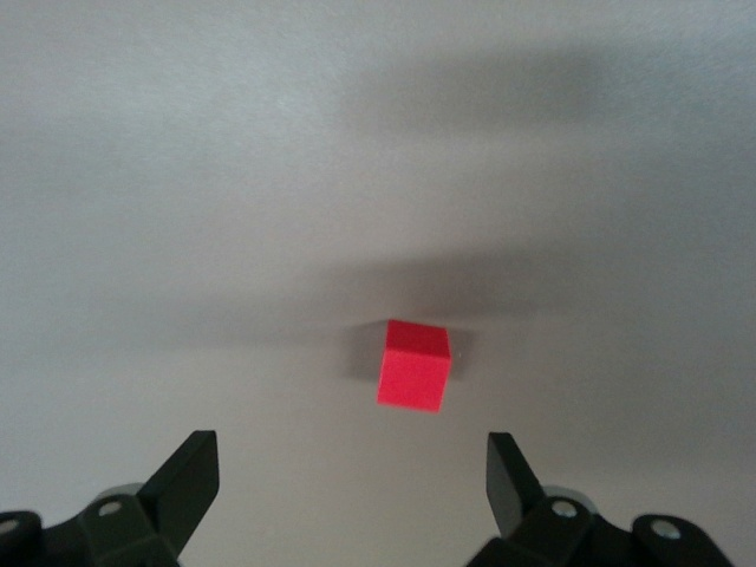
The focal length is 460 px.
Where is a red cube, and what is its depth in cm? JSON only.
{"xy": [416, 366], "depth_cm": 23.0}
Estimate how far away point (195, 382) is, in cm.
28.2
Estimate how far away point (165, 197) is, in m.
0.238
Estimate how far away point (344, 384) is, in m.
0.279
